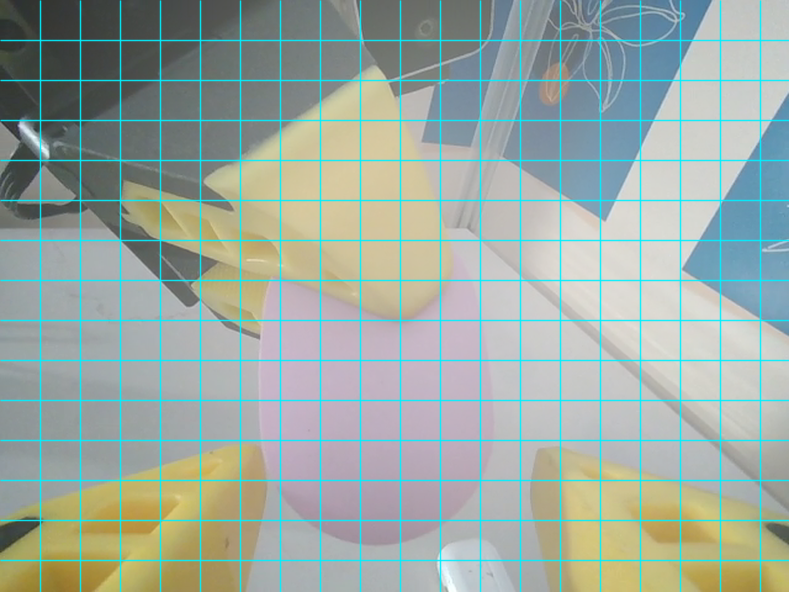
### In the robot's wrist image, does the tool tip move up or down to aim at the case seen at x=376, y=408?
up

